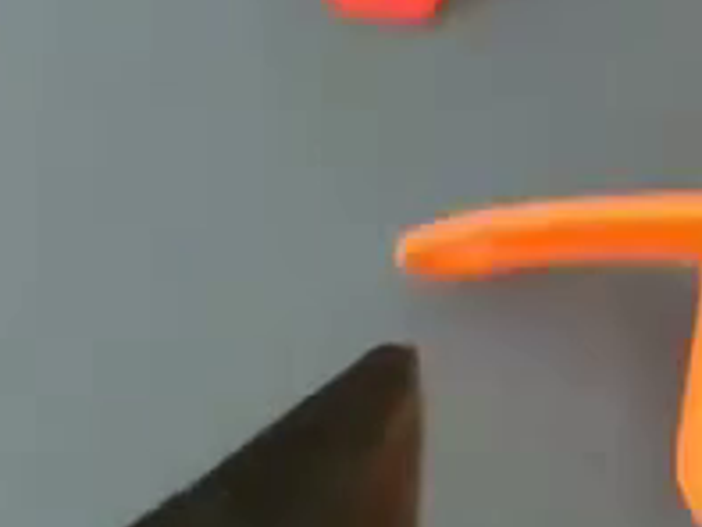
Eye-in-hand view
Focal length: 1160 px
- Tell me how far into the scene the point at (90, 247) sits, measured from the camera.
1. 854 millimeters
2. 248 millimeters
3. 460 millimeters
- 2. 248 millimeters
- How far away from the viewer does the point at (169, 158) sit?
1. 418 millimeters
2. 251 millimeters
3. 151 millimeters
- 2. 251 millimeters
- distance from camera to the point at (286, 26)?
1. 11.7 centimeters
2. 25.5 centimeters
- 2. 25.5 centimeters
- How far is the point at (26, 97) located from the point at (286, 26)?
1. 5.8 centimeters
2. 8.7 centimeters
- 1. 5.8 centimeters
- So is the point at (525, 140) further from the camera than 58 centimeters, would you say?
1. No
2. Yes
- 1. No
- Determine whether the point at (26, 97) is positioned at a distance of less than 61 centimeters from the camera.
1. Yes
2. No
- 1. Yes
